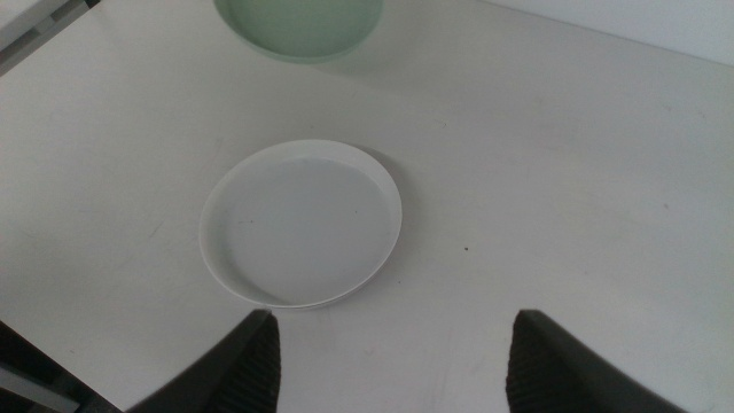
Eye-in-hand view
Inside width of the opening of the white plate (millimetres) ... 176
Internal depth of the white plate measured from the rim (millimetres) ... 16
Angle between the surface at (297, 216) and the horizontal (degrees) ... 0
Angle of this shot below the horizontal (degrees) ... 55
